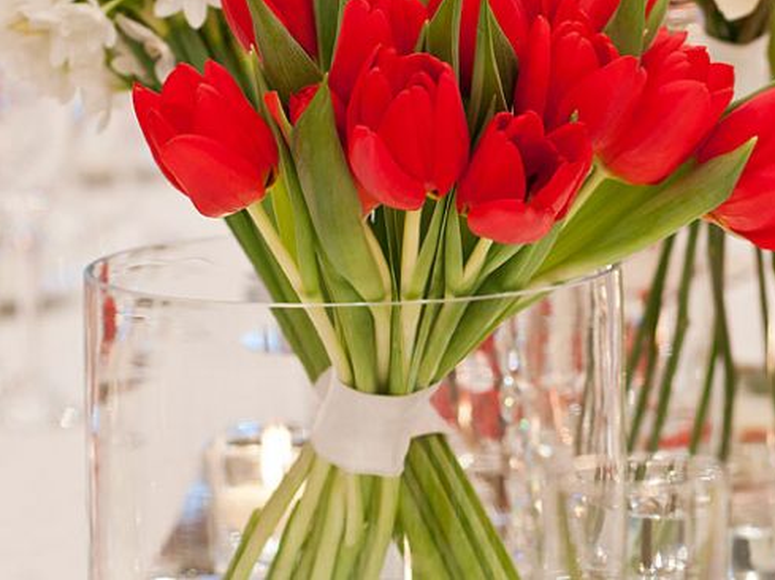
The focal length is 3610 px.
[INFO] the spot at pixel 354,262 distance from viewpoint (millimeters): 1065
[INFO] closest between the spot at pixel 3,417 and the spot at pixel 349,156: spot at pixel 349,156
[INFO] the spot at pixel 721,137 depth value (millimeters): 1086
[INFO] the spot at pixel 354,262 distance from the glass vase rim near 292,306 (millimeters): 25
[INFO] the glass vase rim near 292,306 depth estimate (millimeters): 1075
